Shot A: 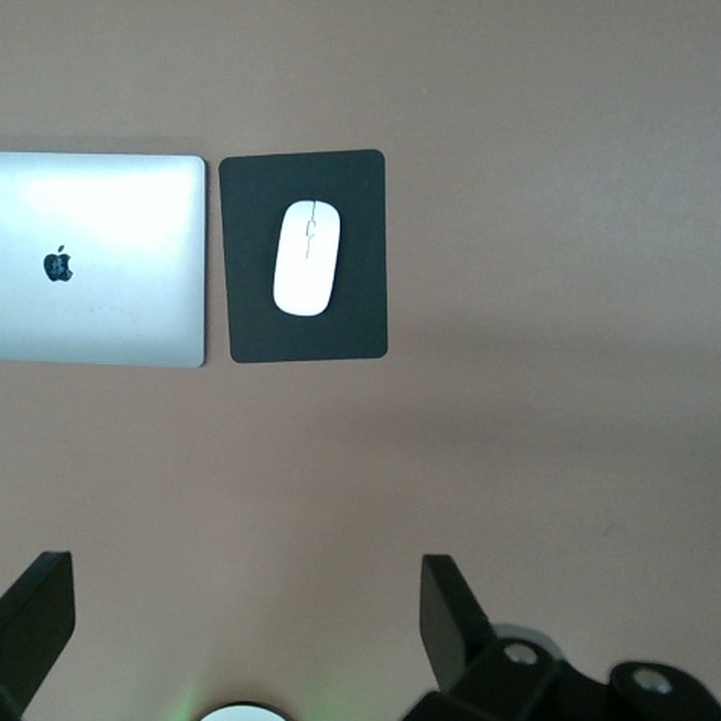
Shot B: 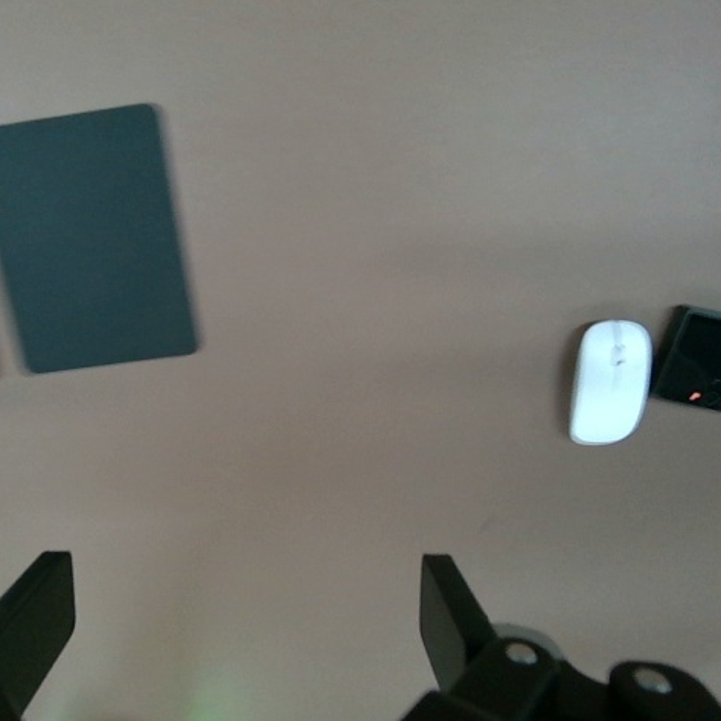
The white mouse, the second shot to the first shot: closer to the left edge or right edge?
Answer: left edge
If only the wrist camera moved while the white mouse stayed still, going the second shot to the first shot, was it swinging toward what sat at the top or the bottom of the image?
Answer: the bottom
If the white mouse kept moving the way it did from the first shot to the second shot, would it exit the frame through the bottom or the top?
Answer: the bottom
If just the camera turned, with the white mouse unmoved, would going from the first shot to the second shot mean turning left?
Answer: yes
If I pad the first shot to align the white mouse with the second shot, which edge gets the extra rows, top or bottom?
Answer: top
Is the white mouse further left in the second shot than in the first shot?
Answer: no
